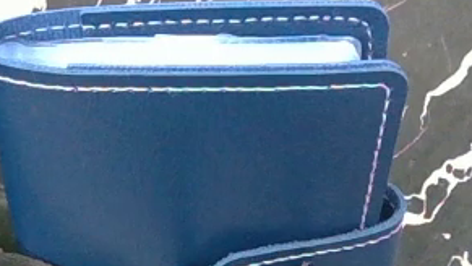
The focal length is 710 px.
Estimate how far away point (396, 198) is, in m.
0.149
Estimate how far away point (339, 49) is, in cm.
12.8
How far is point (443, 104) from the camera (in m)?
0.415
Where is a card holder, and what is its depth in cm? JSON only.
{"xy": [198, 163], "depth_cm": 12.8}
